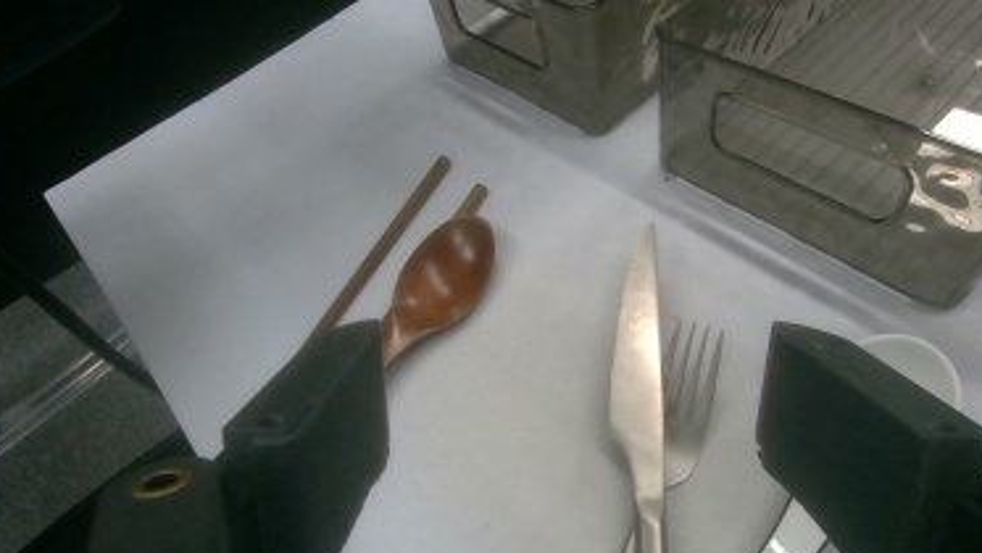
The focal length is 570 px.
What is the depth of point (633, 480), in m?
0.208
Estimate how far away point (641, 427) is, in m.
0.215
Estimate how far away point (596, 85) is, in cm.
30.0
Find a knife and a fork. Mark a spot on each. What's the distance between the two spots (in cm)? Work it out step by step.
Knife: pixel (635, 372), depth ≈ 22.5 cm
Fork: pixel (691, 388), depth ≈ 23.4 cm
Gap across the image ≈ 2.5 cm
Depth gap = 23.4 - 22.5 = 0.9 cm
Total distance = √(gap across the image² + depth gap²) = √(2.5² + 0.9²) = 2.7 cm
